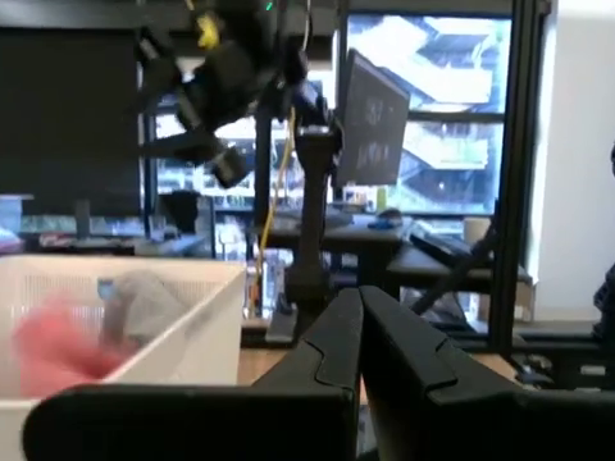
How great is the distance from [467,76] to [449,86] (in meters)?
0.155

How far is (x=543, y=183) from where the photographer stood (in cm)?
281.2

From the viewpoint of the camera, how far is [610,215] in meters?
2.807

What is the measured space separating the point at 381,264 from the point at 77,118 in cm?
274.9

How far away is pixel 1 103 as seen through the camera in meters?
2.938

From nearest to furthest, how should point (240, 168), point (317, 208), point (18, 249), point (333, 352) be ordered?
point (333, 352)
point (240, 168)
point (317, 208)
point (18, 249)

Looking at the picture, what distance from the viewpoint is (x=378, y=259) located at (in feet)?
3.609

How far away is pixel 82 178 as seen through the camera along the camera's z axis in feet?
9.712

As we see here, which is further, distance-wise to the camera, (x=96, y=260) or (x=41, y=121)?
(x=41, y=121)

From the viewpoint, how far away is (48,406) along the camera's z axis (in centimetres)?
3.4

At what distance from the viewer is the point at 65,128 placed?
2.949m

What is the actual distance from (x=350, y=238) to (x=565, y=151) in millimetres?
2425

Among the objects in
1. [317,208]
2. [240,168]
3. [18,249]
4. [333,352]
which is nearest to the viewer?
[333,352]

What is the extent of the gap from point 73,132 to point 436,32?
2.762m

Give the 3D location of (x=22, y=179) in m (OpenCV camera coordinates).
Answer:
(-2.030, -0.360, 2.951)

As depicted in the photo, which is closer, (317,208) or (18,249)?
(317,208)

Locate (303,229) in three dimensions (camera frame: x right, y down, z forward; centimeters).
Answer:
(-0.8, -0.1, 77.5)

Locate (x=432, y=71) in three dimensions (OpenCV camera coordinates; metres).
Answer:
(0.950, -1.211, 3.143)

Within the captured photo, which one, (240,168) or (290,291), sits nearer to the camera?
(240,168)

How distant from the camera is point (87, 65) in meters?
2.945

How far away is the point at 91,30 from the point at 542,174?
10.854ft

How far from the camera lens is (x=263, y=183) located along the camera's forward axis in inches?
58.11

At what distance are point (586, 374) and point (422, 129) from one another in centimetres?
262.1
